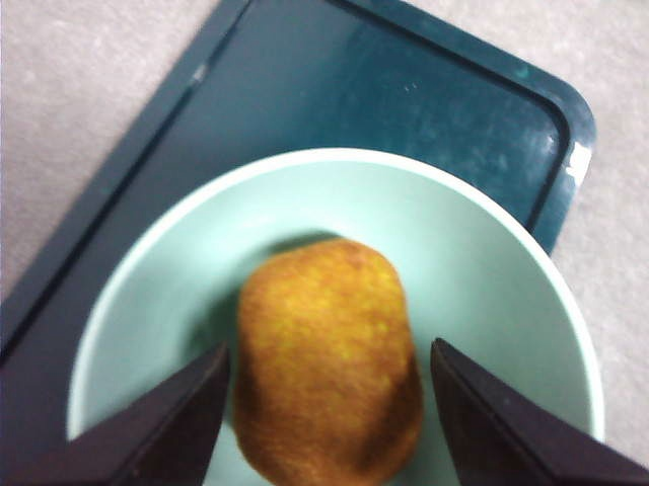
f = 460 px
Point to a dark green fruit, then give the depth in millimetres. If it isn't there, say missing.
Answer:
missing
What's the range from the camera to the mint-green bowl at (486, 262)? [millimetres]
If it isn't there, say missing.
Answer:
~132 millimetres
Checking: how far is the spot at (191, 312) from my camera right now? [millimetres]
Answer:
~139 millimetres
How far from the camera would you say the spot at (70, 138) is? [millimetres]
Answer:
~178 millimetres
